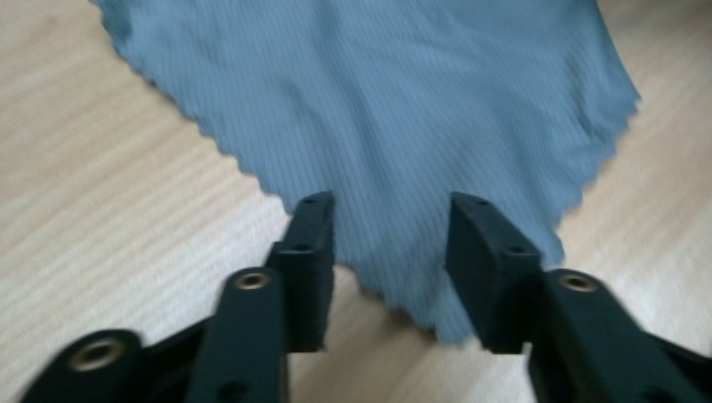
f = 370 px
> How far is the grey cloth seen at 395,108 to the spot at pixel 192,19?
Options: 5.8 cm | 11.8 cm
11.8 cm
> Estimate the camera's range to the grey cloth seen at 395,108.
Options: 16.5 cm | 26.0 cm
16.5 cm
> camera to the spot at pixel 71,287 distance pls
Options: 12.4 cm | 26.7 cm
12.4 cm
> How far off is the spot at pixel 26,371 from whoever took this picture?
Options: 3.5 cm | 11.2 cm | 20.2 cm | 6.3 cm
11.2 cm
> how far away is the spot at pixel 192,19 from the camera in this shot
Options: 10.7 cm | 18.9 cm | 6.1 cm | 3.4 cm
18.9 cm
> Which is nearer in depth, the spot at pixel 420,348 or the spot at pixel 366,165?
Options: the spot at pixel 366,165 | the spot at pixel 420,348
the spot at pixel 420,348
